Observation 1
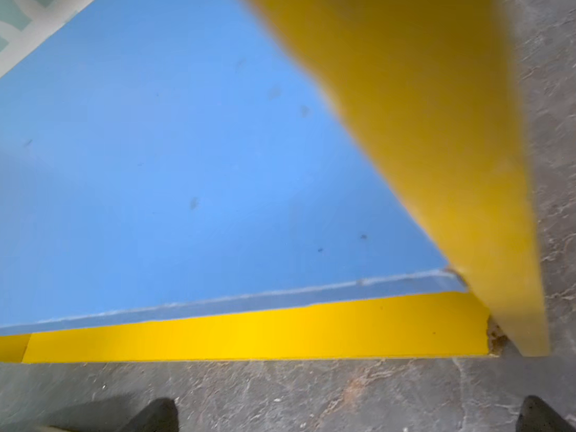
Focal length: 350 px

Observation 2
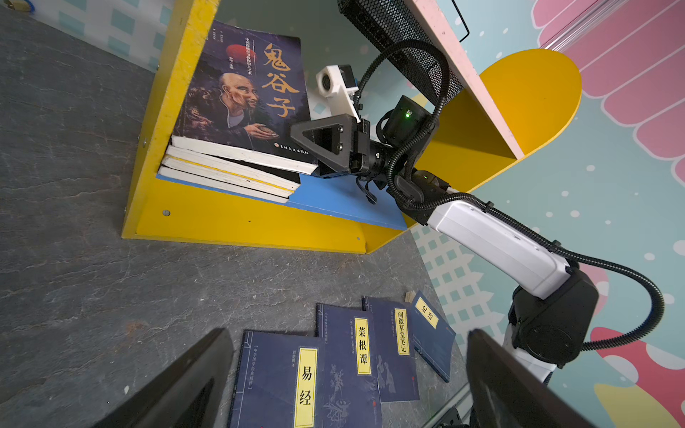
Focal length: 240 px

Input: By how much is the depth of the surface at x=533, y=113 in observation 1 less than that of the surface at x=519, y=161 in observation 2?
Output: 255 millimetres
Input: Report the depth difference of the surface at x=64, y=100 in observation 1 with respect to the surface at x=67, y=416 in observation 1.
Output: -140 millimetres
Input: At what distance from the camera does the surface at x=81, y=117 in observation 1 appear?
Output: 194 millimetres
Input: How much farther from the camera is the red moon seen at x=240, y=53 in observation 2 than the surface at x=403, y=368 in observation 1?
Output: 130 millimetres
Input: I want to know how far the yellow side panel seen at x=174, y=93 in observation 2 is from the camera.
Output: 184 millimetres
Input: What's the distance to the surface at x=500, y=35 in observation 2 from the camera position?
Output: 679 millimetres
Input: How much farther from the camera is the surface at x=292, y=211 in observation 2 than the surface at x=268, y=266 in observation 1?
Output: 437 millimetres
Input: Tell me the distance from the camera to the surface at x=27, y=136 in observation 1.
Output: 234 millimetres
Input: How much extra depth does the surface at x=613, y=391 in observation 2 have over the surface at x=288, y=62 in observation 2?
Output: 200 millimetres
